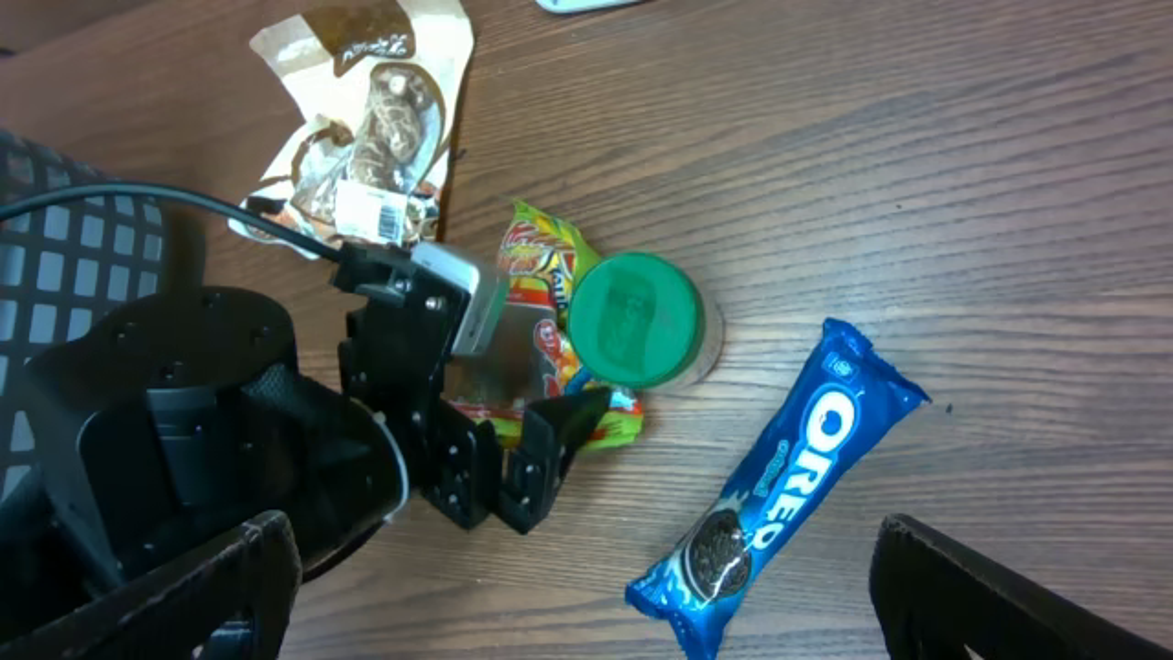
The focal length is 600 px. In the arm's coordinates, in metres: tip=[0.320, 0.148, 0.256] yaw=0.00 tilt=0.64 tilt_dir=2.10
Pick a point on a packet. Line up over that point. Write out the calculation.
Packet: pixel (849, 400)
Spot straight below the gripper: (744, 438)
Gap right in the image ≈ 0.054 m
Gap up in the image ≈ 0.023 m
Image right, in the arm's axes = (cos(yaw), sin(yaw)) = (cos(0.00), sin(0.00)) = (1.000, 0.000)
Image up, in the arm's axes = (-sin(yaw), cos(yaw)) = (0.000, 1.000)
Move = gap right * image right + gap up * image up = 0.054 * (1.000, 0.000) + 0.023 * (0.000, 1.000) = (0.054, 0.023) m
Target = tip + move = (0.320, 0.148) + (0.054, 0.023) = (0.374, 0.171) m
Distance to move = sqrt(0.054^2 + 0.023^2) = 0.059 m
Lined up before moving (within 0.02 m)? 0.059 >= 0.02, so no
